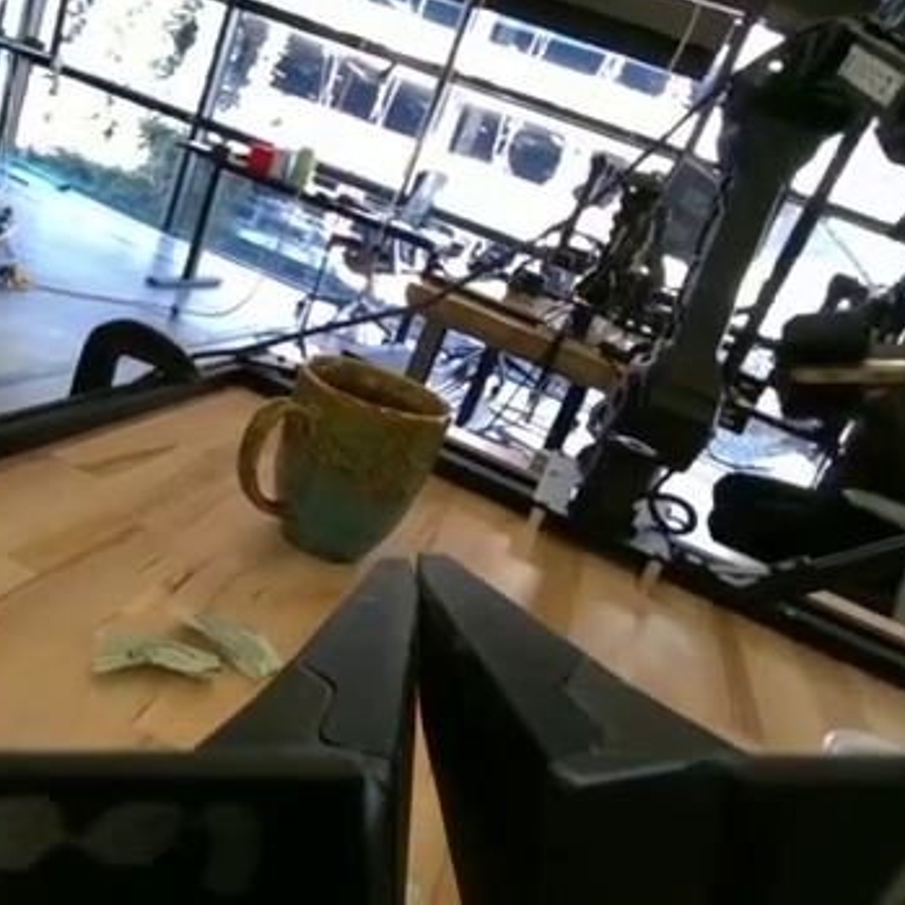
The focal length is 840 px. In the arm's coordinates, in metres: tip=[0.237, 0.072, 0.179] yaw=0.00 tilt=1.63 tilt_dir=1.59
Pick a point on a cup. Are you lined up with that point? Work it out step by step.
Cup: at (359, 416)
Spot straight below the gripper: below the picture
Error right in the picture ≈ 0.023 m
Error up in the picture ≈ 0.382 m
Picture right, in the arm's axes = (cos(yaw), sin(yaw)) = (cos(0.00), sin(0.00)) = (1.000, 0.000)
Picture up, in the arm's axes = (-sin(yaw), cos(yaw)) = (0.000, 1.000)
Move = error right × picture right + error up × picture up = 0.023 × (1.000, 0.000) + 0.382 × (0.000, 1.000) = (0.023, 0.382) m
New position = tip + move = (0.237, 0.072) + (0.023, 0.382) = (0.260, 0.454) m
Length of the move = √(0.023² + 0.382²) = 0.383 m
Lined up (within 0.02 m)? 0.383 ≥ 0.02, so no
